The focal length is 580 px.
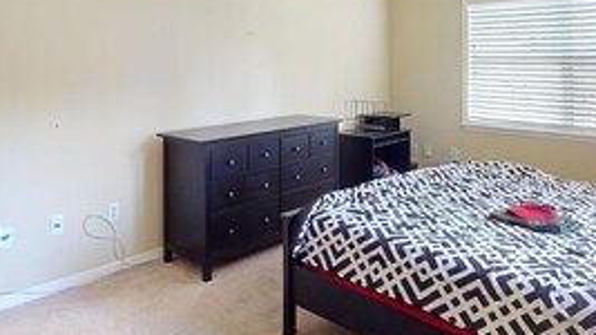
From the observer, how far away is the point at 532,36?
556 cm

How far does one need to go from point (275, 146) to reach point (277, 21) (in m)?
1.30

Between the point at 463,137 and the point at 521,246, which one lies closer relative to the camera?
the point at 521,246

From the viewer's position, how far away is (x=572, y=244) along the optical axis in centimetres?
274

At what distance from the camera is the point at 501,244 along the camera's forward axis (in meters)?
2.69

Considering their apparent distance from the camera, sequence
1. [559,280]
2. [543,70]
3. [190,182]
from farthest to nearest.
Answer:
[543,70] > [190,182] > [559,280]

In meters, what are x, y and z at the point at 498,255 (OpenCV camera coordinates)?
(0.81, 0.34, 2.55)

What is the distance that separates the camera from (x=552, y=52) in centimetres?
548

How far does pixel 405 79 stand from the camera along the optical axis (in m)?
6.44

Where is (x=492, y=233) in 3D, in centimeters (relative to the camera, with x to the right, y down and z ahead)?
(87, 28, 285)

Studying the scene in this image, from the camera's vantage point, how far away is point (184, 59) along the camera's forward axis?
13.8 ft

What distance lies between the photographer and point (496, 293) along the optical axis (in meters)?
2.38

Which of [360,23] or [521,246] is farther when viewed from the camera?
[360,23]

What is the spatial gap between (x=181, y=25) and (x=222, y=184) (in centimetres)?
123

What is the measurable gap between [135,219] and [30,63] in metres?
1.31

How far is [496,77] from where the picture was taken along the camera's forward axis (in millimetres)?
5851

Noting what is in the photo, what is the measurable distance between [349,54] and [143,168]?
2.68m

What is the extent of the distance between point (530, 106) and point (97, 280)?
13.7 ft

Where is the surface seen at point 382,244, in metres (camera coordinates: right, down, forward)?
(0.37, 0.33, 2.75)

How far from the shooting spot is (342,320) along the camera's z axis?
9.57ft

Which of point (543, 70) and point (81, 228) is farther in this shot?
point (543, 70)

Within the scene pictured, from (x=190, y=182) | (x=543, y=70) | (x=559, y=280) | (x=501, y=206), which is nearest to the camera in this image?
(x=559, y=280)

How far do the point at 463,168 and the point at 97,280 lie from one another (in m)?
2.54
